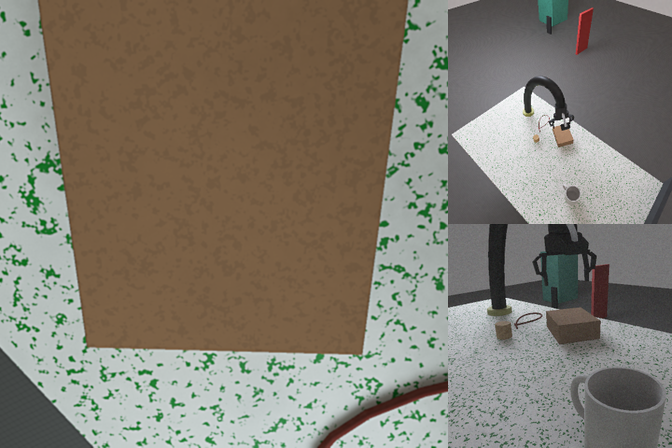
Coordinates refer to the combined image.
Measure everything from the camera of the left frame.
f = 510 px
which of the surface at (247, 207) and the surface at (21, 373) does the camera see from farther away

surface at (21, 373)

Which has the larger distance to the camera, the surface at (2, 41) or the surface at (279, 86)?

surface at (2, 41)

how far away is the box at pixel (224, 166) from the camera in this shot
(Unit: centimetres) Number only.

16.8

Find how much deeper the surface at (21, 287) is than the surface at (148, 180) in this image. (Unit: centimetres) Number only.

8.0

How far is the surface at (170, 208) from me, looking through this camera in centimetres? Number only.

17.5

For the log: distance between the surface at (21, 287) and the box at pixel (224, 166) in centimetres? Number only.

13.9

